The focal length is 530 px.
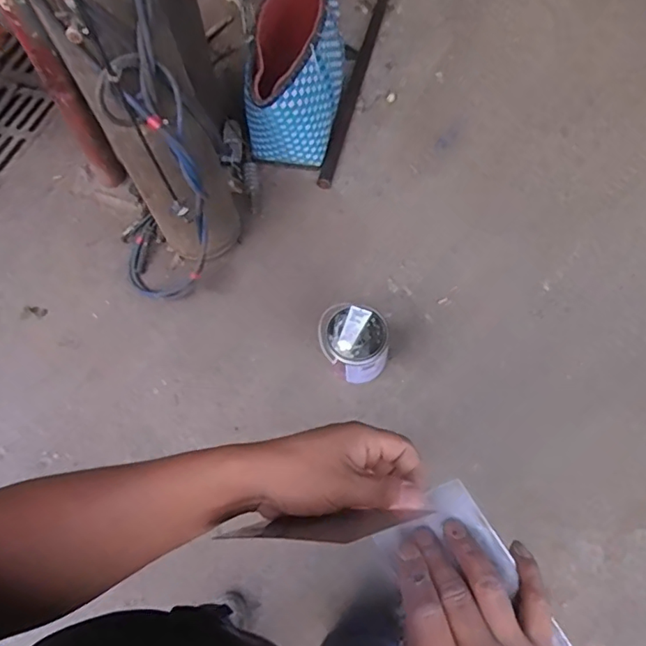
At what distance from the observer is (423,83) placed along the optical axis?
190.3 centimetres

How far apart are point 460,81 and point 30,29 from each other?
1367mm

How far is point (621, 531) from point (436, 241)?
3.010 feet

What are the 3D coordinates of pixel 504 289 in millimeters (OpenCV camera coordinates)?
(531, -96, 1524)

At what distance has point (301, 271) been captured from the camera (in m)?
1.561

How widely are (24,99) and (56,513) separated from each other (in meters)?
2.036

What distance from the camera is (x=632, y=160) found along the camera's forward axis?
5.684 ft

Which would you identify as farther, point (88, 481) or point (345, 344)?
point (345, 344)

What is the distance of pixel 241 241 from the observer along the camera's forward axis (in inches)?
64.34

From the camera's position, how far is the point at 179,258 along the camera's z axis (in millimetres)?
1585

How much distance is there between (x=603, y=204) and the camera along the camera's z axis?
1.635 meters

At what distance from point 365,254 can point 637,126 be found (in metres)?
1.119

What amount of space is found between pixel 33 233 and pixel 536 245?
149.8 cm

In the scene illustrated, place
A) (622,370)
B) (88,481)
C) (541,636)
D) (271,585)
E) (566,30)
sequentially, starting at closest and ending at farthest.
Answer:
(541,636) < (88,481) < (271,585) < (622,370) < (566,30)

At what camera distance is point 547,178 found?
1679 millimetres

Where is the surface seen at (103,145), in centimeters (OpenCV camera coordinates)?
(-57.5, -46.6, 145.8)

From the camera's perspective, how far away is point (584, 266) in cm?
153.8

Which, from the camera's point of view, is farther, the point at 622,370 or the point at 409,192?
the point at 409,192

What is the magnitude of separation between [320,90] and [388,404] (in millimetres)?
922

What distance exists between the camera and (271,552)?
124.6 cm

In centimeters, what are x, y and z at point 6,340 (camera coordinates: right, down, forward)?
(-88.6, 5.0, 155.3)

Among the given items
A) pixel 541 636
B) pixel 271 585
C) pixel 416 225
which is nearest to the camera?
pixel 541 636

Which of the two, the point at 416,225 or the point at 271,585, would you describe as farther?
the point at 416,225
